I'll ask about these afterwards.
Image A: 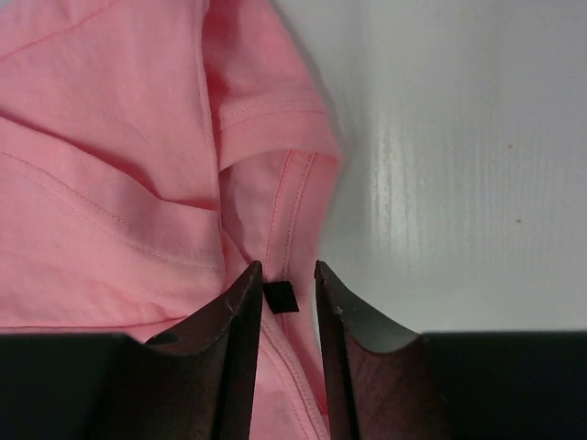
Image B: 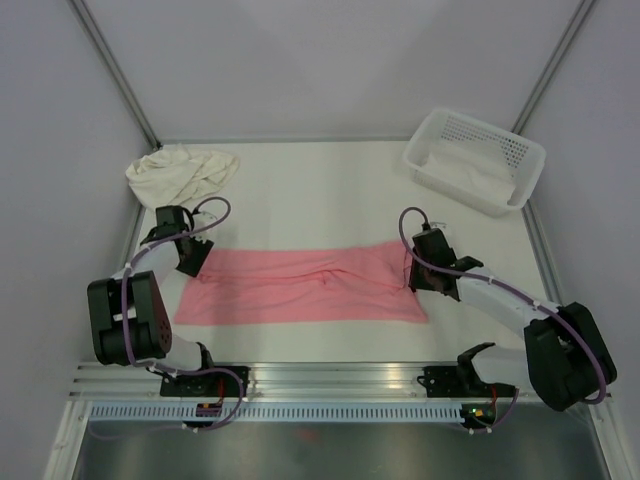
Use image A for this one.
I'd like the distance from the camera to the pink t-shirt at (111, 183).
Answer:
15.2 cm.
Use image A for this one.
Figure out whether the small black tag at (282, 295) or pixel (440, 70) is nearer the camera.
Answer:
Pixel (440, 70).
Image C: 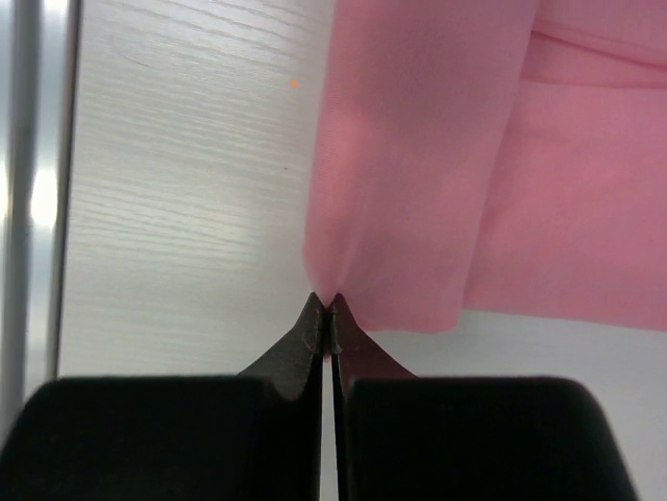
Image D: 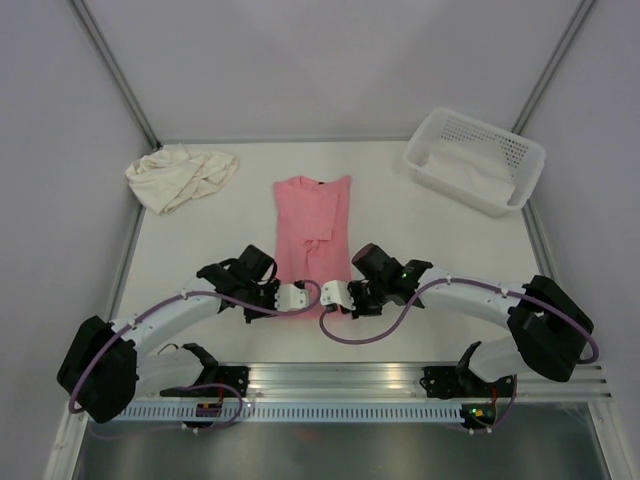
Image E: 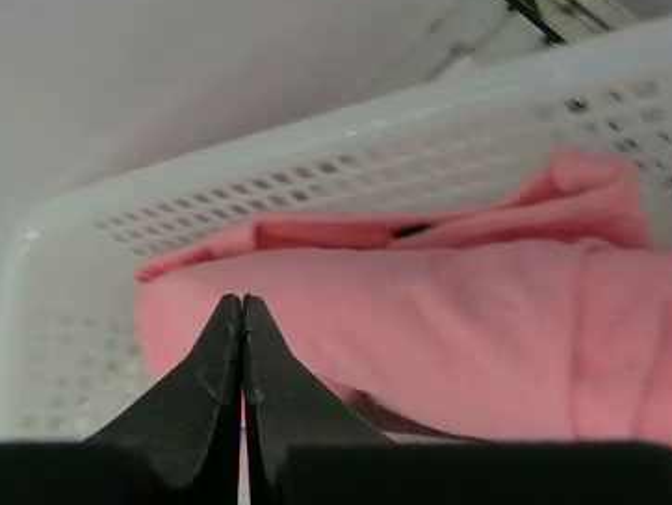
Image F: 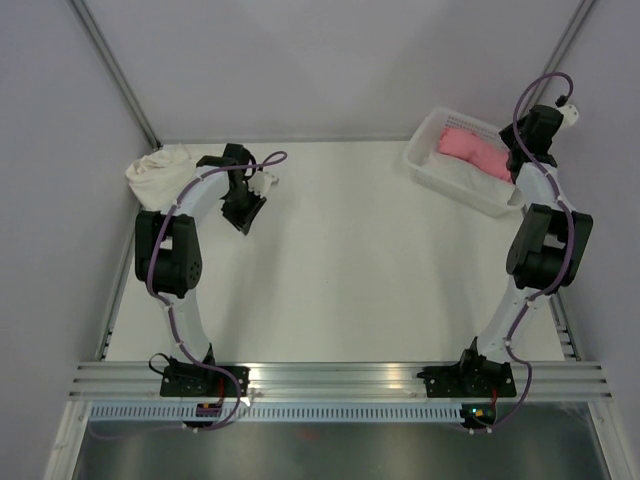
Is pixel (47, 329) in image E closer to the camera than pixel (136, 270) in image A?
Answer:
No.
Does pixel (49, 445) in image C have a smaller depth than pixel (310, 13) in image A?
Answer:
Yes.
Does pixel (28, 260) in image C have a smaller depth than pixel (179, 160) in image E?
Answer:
Yes.
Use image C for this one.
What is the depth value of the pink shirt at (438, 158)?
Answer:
16.9 cm.
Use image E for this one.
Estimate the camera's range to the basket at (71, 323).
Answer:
36.2 cm.
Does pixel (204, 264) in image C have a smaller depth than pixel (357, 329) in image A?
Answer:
No.
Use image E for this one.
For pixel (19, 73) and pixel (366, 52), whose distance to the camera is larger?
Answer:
Pixel (366, 52).
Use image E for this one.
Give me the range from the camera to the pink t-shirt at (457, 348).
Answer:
26.1 cm.
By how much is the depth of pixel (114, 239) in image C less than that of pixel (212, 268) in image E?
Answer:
13.8 cm.
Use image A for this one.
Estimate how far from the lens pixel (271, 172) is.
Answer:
14.8 cm.
